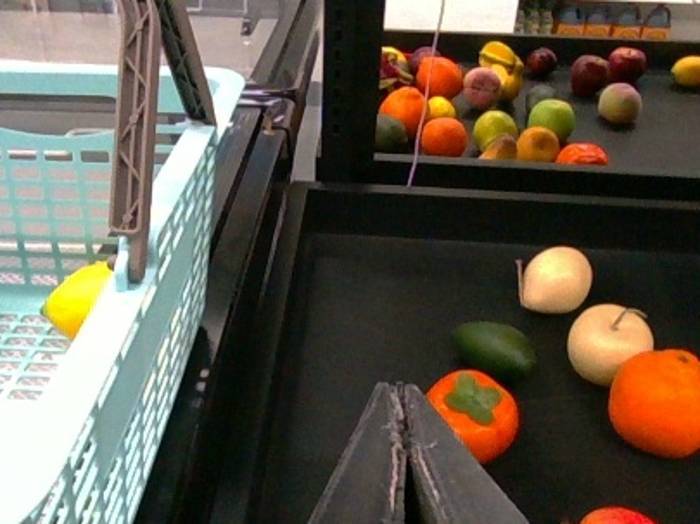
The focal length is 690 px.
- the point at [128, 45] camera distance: 0.251 meters
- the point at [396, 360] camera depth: 0.732 meters
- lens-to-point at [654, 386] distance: 0.616 meters
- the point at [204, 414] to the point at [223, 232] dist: 0.235 meters
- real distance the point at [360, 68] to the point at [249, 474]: 0.544 meters
